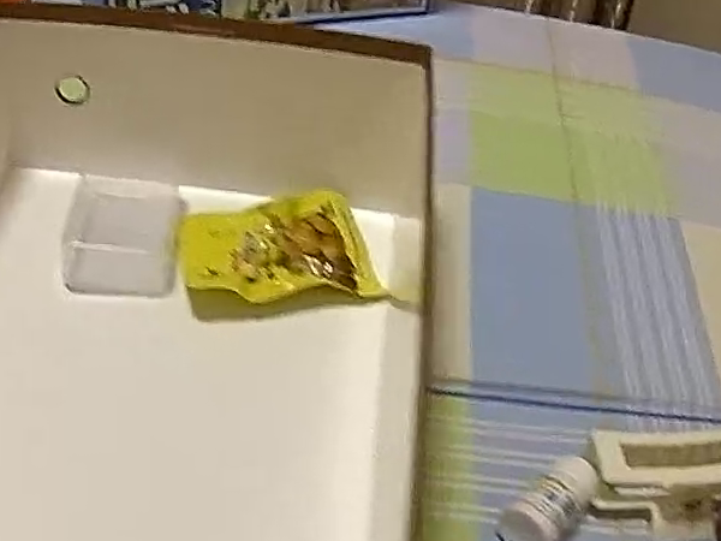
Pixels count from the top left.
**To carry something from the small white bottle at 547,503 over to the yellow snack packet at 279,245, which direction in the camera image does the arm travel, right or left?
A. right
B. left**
B.

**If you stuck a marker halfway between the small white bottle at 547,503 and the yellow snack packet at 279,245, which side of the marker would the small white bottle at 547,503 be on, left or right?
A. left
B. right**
B.

